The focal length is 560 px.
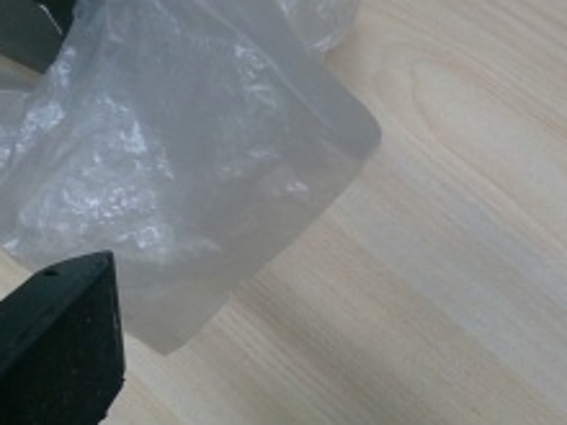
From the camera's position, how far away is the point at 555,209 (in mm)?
187

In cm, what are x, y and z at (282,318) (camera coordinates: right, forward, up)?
(0.0, 18.1, -3.5)

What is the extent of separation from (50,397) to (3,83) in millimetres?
180

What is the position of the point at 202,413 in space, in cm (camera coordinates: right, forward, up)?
(-2.5, 17.2, -6.3)

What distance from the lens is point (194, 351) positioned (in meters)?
0.179

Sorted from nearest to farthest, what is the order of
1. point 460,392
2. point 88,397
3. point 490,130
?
point 88,397 → point 460,392 → point 490,130

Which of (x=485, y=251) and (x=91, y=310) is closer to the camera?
(x=91, y=310)

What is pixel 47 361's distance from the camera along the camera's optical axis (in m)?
0.072

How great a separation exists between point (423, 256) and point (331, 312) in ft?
0.120

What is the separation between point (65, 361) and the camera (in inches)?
3.00

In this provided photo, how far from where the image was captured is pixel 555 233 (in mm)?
184

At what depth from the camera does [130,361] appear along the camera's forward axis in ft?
0.589

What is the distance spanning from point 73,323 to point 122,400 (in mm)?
108

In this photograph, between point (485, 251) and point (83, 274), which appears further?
point (485, 251)

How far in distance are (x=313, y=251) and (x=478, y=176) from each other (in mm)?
64

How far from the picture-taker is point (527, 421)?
0.163 m

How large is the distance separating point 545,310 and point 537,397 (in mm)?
28

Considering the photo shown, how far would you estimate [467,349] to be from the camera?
17.3cm

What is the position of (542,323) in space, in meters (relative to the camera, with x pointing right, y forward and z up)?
(0.083, 0.174, -0.036)

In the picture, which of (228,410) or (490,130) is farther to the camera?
(490,130)

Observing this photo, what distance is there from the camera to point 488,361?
0.560ft

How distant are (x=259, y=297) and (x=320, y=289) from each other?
2.1 centimetres

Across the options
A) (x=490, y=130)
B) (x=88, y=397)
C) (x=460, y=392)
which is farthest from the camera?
(x=490, y=130)
